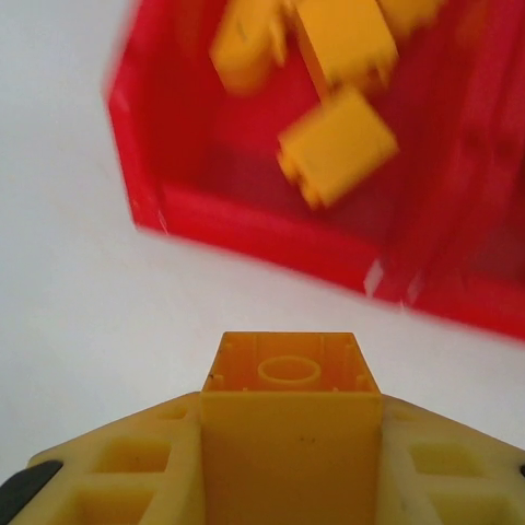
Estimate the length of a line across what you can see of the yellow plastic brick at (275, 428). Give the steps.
True size ≈ 3.1 cm
Opposite edges: (201, 428), (381, 428)
Apparent size = 381 − 201 = 180 px
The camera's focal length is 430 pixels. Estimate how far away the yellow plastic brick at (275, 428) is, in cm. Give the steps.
Depth = focal length × true size ÷ apparent size = 430 × 3.1 ÷ 180 = 7.4 cm
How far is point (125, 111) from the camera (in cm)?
14.3
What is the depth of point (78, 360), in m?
0.217
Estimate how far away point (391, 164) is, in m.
0.205
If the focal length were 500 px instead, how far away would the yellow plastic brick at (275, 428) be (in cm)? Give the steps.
Depth = focal length × true size ÷ apparent size = 500 × 3.1 ÷ 180 = 8.6 cm
